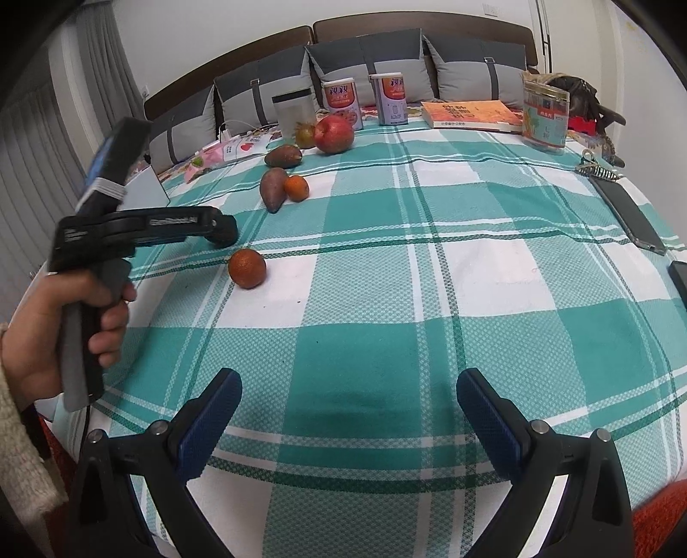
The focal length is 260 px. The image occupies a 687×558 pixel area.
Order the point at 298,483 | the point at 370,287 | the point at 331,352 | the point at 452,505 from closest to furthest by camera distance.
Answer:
the point at 452,505 < the point at 298,483 < the point at 331,352 < the point at 370,287

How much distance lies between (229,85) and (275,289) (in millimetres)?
1505

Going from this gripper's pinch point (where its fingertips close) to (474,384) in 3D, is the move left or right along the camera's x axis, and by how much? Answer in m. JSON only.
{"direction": "right", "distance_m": 0.050}

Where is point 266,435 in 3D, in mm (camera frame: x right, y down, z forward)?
(-45, 78, 127)

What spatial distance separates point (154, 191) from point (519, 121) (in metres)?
0.77

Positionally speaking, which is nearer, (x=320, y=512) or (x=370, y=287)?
(x=320, y=512)

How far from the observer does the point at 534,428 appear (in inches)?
2.38

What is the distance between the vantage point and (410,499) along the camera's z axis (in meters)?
0.09

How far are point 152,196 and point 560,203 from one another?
66.5cm

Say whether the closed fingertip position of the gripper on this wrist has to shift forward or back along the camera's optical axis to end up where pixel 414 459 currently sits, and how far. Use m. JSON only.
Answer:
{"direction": "back", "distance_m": 0.024}

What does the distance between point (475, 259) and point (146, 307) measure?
32.0 cm

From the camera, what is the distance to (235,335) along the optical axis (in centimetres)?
17.7

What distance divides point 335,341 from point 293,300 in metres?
0.05

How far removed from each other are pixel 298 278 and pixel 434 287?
4.06 inches

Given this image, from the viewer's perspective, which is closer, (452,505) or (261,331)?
(452,505)

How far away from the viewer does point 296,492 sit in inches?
4.04

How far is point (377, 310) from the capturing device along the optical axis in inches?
6.64

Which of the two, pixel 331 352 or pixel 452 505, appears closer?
pixel 452 505

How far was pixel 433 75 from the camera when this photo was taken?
3.073 ft

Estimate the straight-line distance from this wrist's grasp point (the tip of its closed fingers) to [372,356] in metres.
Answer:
0.02

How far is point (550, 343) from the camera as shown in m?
0.13

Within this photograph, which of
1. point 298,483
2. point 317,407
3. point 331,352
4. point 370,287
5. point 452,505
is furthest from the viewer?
point 370,287

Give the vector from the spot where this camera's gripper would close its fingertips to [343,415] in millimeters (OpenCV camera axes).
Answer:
(-3, 27, -1)

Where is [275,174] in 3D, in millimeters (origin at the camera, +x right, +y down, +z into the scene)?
(-89, -148, 291)

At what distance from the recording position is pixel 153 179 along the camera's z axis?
15.46 inches

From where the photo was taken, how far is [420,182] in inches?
10.72

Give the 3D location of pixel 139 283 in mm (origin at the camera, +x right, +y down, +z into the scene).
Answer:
(-268, -15, 264)
